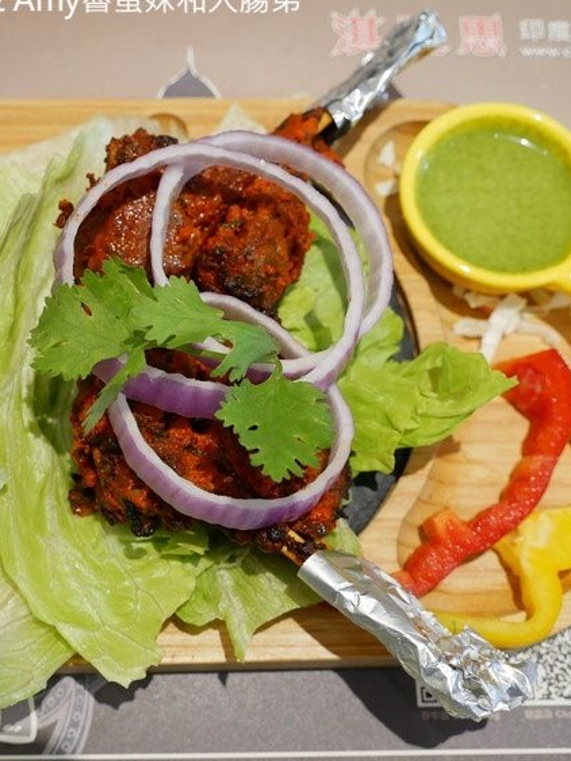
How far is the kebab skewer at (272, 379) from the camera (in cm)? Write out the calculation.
Edge pixels: (400, 25), (493, 717)
Real size ≈ 20.1 cm
Apparent size = √((493 − 400)² + (717 − 25)²) = 698 px
Focal length ≈ 1440 px
Depth = focal length × real size / apparent size = 1440 × 20.1 / 698 = 41.5 cm
